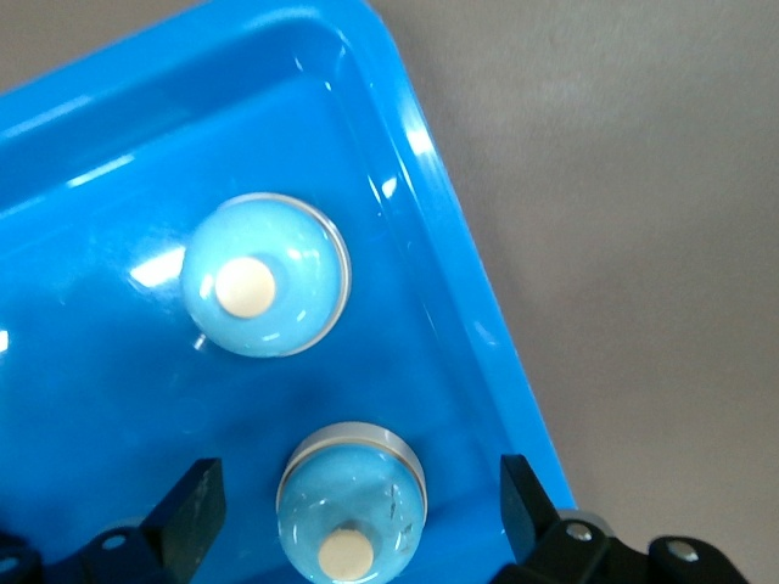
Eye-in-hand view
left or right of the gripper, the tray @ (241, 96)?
left

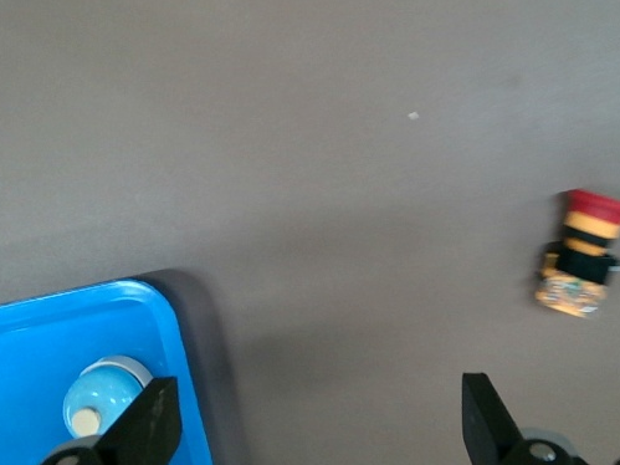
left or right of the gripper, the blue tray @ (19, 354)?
left

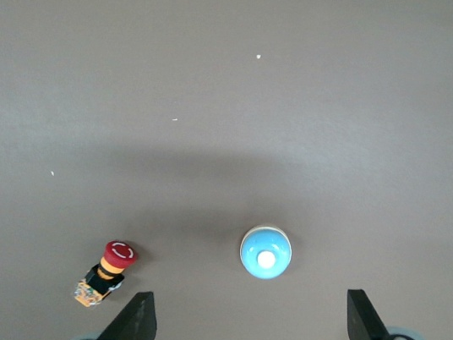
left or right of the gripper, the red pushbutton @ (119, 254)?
left

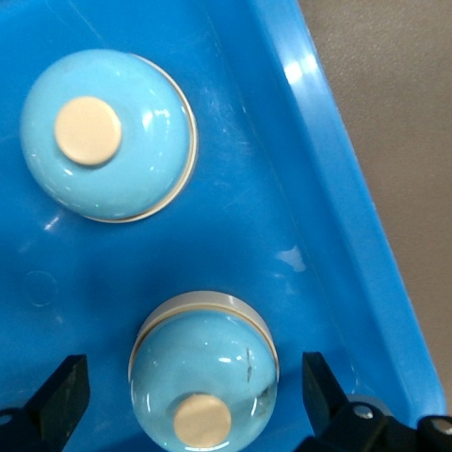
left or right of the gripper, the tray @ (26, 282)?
left

